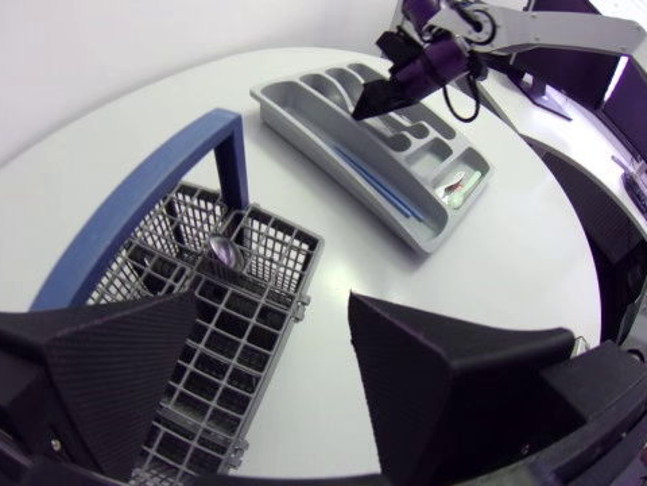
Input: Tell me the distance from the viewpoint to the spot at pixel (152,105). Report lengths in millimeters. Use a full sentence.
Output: Seen from the camera, the spot at pixel (152,105) lies at a depth of 450 millimeters.
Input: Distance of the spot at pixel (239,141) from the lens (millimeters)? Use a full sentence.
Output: Seen from the camera, the spot at pixel (239,141) lies at a depth of 162 millimeters.
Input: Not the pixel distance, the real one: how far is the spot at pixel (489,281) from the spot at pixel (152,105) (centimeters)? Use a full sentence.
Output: The spot at pixel (152,105) lies at a distance from the spot at pixel (489,281) of about 62.5 centimeters.
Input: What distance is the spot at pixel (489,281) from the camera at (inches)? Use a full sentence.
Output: From the viewpoint of this photo, the spot at pixel (489,281) is 15.2 inches away.
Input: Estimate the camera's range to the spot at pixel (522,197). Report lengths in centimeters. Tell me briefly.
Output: The spot at pixel (522,197) sits 51.5 centimeters from the camera.
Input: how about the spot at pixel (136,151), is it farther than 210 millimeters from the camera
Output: yes
